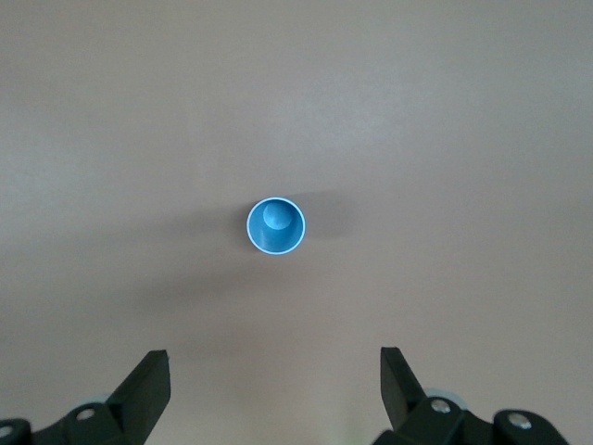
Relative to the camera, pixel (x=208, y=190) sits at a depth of 22.6 inches.
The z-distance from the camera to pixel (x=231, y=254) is 23.3 inches.
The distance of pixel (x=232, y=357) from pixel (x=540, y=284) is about 21.4 inches.
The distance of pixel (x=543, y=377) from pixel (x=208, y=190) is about 26.4 inches.
